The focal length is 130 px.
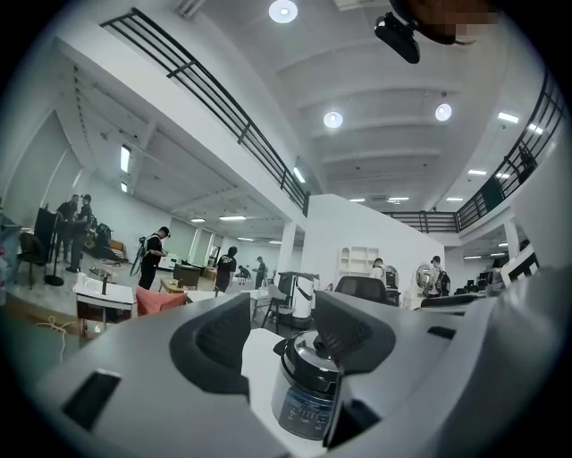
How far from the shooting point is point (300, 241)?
224.33 inches

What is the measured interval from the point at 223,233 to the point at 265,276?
294.6cm

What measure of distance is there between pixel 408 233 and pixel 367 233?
1103mm

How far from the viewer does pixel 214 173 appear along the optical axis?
244.0cm

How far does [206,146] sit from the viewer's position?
1504 millimetres

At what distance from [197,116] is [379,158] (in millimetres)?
6112

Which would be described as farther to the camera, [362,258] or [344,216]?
[344,216]

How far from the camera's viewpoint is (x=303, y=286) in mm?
2481

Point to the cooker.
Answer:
[308, 394]

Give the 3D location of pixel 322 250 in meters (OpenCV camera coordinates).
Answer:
(1.079, 0.747, 3.745)

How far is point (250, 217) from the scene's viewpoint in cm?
461.0

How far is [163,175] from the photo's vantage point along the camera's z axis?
2.529 meters

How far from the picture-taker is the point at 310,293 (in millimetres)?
2482

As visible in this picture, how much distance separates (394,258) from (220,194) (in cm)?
451.7

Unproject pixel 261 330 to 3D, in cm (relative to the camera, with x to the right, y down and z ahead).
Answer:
(-14.0, 64.6, 69.7)

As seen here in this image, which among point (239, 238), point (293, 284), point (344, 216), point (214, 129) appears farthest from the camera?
point (239, 238)

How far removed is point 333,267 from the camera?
3.406 m

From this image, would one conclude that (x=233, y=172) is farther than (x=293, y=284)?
No
